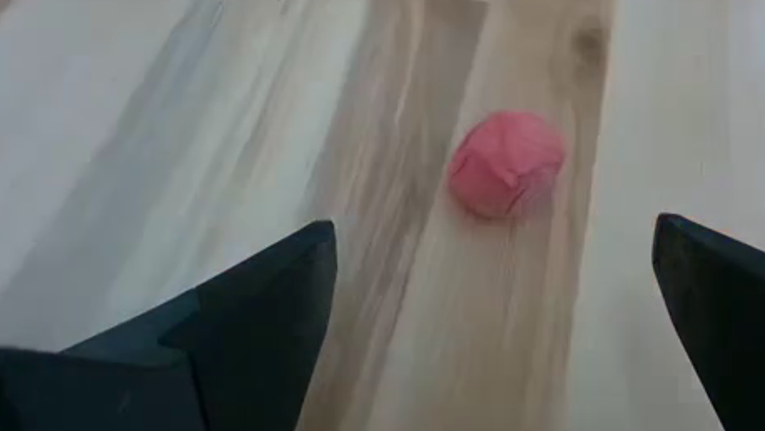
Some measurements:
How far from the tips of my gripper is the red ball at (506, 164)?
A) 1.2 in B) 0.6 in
A
